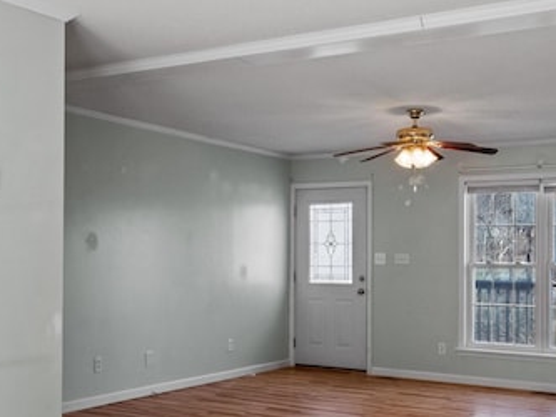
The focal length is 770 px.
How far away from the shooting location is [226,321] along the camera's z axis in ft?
27.2

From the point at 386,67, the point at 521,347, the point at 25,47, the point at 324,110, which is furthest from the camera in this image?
the point at 521,347

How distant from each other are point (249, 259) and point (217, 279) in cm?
64

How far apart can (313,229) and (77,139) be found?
361 centimetres

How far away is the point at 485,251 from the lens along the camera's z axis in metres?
8.17

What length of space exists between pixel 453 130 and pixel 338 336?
296 cm

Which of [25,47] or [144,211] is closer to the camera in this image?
[25,47]

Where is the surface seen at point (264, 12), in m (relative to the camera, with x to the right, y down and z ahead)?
(-0.06, -0.96, 3.81)

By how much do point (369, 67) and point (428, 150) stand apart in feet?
4.50

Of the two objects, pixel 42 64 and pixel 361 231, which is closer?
pixel 42 64

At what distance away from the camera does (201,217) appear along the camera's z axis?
7997 mm

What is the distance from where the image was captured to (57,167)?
3.88 meters

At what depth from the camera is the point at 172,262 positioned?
7.60m

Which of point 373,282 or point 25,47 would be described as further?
point 373,282

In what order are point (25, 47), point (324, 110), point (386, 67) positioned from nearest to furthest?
point (25, 47) → point (386, 67) → point (324, 110)

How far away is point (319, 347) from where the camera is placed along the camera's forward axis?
9148 millimetres

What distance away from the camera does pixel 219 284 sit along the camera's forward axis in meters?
8.21

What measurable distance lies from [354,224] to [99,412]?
3.84 meters

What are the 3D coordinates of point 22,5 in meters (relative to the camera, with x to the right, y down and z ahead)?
(-1.21, -0.96, 3.71)

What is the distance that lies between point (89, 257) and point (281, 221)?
314 centimetres

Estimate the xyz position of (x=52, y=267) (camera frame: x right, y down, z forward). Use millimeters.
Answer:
(-1121, 297, 3843)

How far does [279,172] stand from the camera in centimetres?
927

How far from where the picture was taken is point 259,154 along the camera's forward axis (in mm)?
8916
